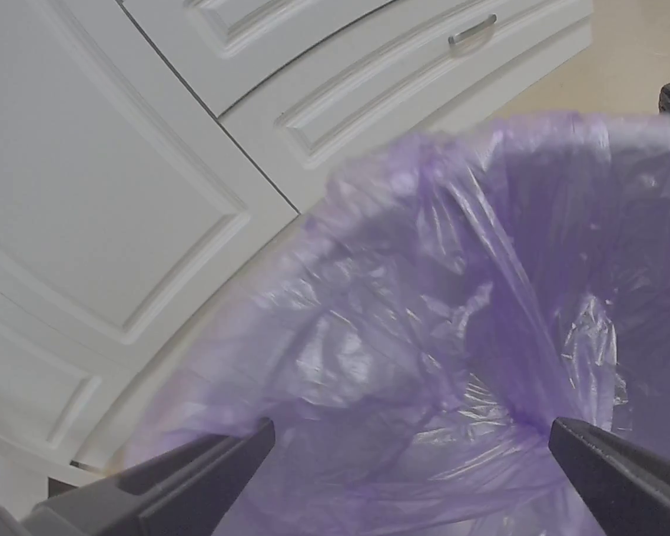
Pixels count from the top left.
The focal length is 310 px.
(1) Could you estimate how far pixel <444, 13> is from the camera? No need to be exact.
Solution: Pixel <444, 13> sits about 36 cm away.
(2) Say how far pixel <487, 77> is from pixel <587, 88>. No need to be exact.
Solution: Estimated: 20 cm.
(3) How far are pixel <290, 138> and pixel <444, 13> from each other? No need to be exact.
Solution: Estimated: 30 cm.
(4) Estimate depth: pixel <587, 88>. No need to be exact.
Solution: It's roughly 39 cm from the lens.
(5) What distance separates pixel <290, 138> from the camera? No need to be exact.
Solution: Maybe 40 cm.
